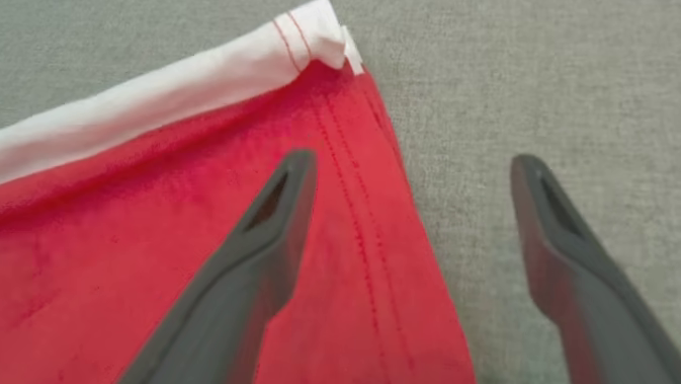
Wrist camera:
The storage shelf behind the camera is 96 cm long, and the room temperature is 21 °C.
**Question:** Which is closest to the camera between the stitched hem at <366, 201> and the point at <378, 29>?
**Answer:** The stitched hem at <366, 201> is nearer the lens.

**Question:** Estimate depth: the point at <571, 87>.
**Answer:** Close to 0.152m.

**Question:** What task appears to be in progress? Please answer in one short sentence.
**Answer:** The gripper appears to be approaching a piece of fabric to handle it.

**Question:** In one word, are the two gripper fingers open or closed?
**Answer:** Open

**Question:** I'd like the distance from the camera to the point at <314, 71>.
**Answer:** Looks like 0.163m.

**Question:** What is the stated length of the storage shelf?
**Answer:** 96 cm

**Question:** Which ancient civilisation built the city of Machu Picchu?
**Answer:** The Inca civilisation

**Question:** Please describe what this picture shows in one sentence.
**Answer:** Two dark grey gripper fingers are positioned above a red fabric item with a white edge, which lies on a grey woven-looking surface.

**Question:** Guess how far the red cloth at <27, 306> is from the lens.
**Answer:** 0.159m or so.

